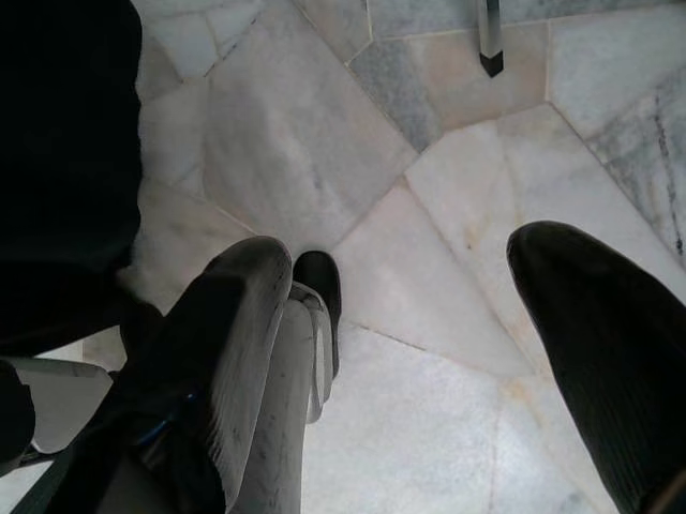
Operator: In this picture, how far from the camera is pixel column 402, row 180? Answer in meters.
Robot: 0.629
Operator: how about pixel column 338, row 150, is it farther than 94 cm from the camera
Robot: no
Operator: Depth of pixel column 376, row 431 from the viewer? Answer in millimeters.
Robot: 637
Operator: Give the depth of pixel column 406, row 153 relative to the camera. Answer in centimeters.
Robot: 62.8
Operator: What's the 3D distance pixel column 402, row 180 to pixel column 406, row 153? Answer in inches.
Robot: 1.5
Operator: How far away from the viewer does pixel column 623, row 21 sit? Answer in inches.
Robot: 24.0
